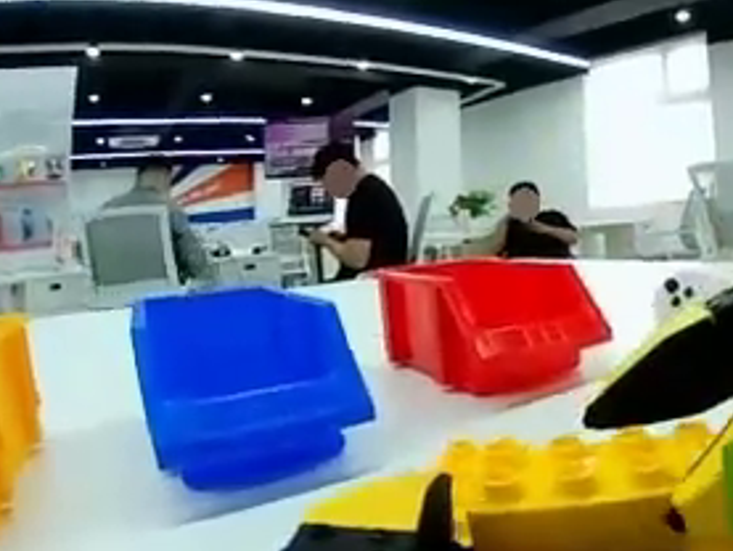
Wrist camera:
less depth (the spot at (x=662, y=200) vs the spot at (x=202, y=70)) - the spot at (x=662, y=200)
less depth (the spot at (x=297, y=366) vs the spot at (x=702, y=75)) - the spot at (x=297, y=366)
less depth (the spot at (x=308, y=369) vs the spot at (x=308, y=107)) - the spot at (x=308, y=369)
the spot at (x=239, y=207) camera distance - 6.4 m
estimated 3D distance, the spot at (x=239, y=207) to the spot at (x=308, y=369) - 6.3 m
